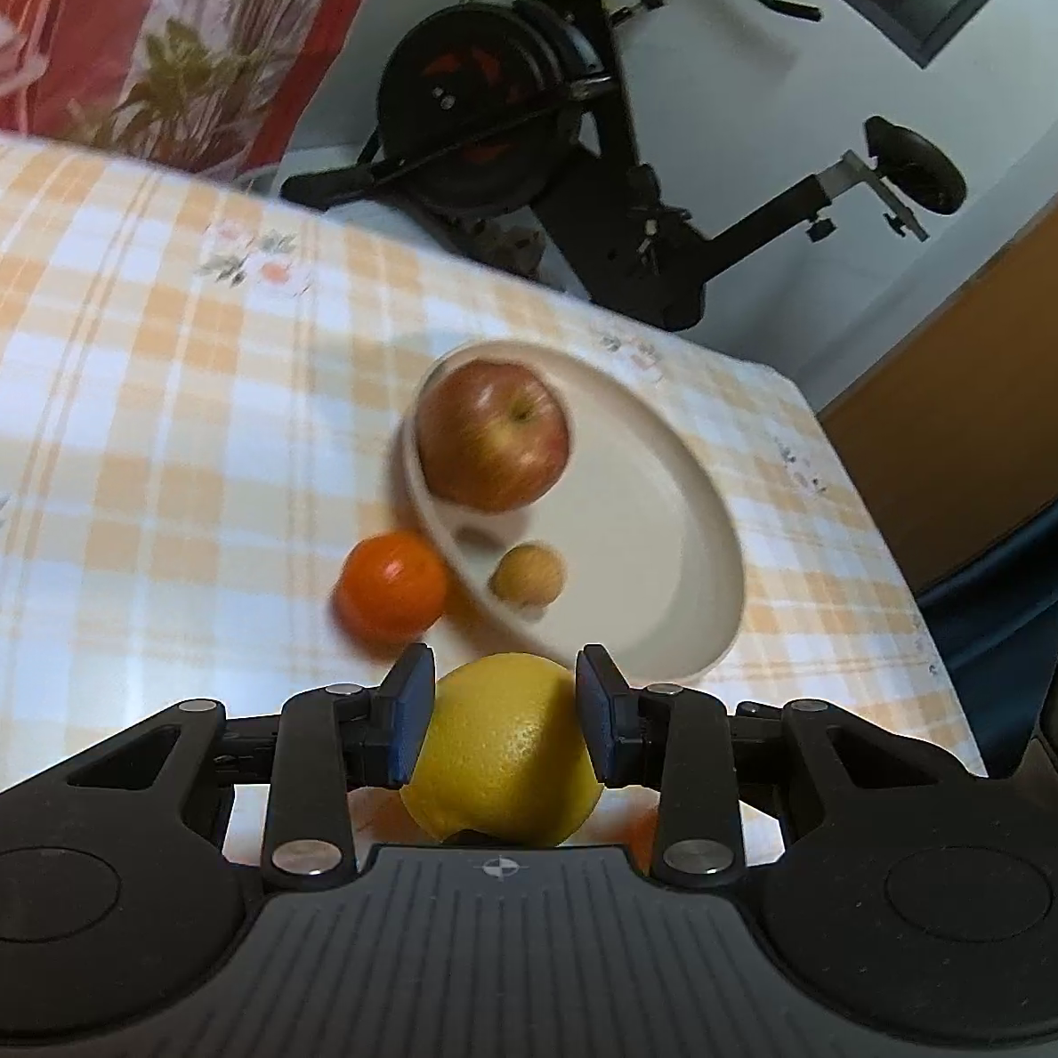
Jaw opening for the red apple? The estimated width of the red apple is 0.063 metres.
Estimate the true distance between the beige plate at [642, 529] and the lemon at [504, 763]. A straight line from the beige plate at [642, 529] to the lemon at [504, 763] would be 0.227 metres long.
